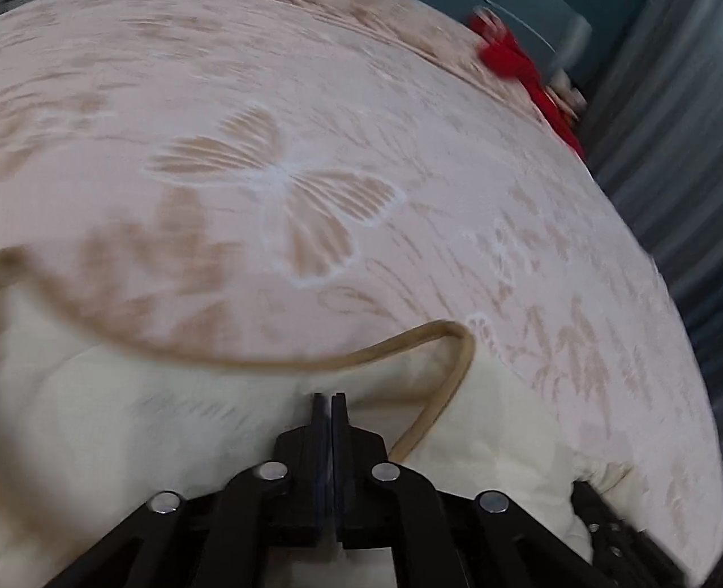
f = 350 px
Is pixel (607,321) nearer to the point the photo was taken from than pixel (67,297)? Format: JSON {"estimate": false}
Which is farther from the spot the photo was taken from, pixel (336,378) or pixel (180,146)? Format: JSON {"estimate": "pixel (180,146)"}
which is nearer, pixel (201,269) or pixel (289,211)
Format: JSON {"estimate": "pixel (201,269)"}
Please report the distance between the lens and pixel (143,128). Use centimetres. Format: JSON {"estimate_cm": 16.7}
